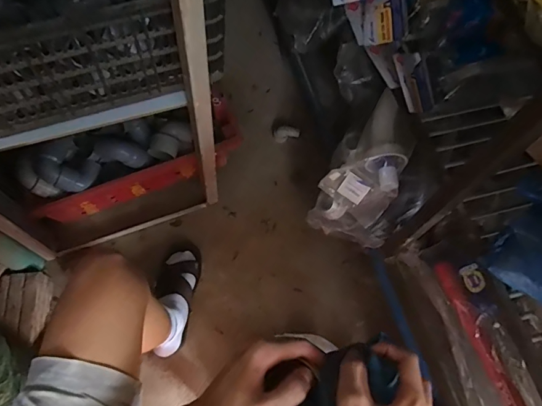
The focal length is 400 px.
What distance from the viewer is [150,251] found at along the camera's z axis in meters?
1.031

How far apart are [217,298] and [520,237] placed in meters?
0.654

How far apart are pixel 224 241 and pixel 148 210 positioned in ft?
0.757

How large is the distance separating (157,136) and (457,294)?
71.1cm

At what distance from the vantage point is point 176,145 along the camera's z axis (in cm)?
94.0

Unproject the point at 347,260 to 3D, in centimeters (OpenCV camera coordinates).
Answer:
(19.2, 14.5, 102.9)

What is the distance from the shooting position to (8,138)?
0.681 m

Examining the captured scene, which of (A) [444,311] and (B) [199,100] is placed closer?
(B) [199,100]

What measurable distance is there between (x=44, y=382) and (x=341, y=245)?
780 mm

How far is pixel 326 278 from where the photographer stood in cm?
100.8

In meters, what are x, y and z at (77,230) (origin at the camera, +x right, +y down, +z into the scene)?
(-0.496, 0.070, 1.012)

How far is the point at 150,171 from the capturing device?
0.942 meters

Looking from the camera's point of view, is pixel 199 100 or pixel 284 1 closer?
pixel 199 100

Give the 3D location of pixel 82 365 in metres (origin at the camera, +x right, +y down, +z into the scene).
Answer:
(-0.181, 0.157, 0.379)

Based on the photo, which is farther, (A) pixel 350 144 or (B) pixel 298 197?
(B) pixel 298 197

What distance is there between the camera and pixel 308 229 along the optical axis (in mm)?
1054

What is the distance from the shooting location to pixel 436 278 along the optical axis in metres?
0.791

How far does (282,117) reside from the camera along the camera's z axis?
1.206 meters

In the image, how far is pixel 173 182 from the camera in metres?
1.037

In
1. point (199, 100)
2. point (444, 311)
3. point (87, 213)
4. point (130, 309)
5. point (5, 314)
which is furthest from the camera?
point (87, 213)

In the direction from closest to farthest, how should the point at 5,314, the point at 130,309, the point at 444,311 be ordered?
the point at 130,309 → the point at 444,311 → the point at 5,314

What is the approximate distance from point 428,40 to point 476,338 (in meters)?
0.526

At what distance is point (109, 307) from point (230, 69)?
997 millimetres
